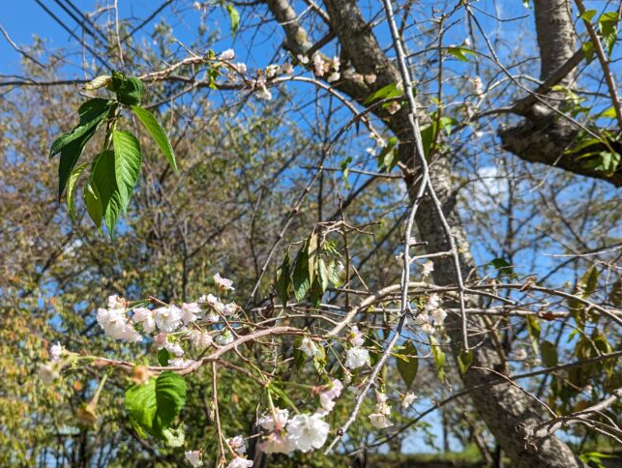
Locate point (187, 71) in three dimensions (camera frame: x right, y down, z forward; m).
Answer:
(-0.69, -0.90, 3.53)

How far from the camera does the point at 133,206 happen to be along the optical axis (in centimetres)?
694

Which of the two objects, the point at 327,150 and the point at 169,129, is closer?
the point at 327,150

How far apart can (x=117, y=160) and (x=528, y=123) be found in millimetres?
2031

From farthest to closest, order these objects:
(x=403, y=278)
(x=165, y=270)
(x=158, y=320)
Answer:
(x=165, y=270)
(x=158, y=320)
(x=403, y=278)

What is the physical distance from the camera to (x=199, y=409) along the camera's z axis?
5347mm

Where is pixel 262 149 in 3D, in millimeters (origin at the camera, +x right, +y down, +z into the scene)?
(-547, -931, 7083)

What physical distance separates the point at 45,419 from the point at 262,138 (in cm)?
365

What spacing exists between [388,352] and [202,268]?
5295 millimetres

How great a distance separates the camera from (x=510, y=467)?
40.1ft

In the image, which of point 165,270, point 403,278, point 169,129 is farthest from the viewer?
point 165,270

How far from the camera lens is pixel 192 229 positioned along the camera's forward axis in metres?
6.48

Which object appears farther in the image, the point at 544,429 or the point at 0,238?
the point at 0,238

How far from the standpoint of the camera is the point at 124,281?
6.45m

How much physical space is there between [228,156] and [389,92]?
4.44 m

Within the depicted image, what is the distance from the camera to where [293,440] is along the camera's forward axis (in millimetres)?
869

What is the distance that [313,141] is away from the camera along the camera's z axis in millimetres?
3713

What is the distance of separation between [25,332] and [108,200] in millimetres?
4782

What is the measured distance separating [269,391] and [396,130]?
152 cm

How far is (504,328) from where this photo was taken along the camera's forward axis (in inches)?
68.4

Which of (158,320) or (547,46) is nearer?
(158,320)

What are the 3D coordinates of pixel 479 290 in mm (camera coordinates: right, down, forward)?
(374, 130, 1472)

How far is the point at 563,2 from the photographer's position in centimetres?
262
